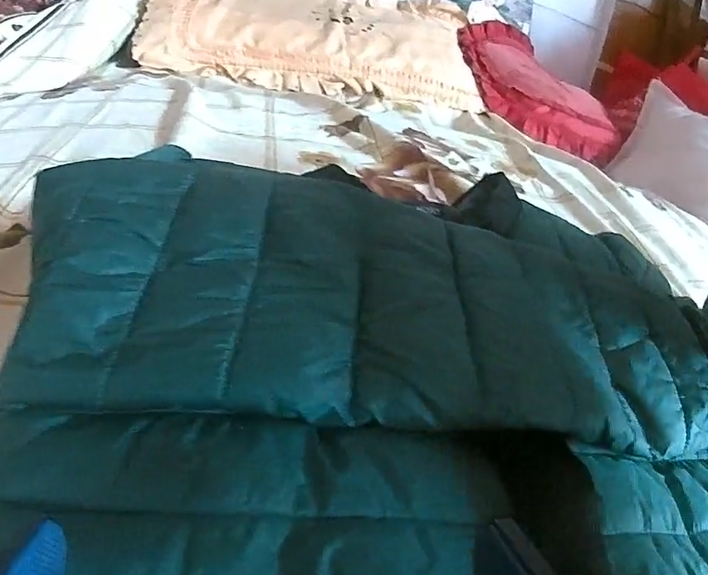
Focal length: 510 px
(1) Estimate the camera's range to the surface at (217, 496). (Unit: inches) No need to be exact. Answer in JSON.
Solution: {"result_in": 6}
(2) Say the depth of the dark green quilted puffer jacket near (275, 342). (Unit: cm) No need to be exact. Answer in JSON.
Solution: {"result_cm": 20}
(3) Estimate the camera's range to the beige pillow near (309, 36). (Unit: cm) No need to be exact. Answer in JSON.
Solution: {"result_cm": 87}
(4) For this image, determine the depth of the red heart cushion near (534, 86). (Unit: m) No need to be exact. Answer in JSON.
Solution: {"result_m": 0.94}
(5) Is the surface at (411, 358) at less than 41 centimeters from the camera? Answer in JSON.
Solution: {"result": true}
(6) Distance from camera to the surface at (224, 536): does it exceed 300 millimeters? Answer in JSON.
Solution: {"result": false}
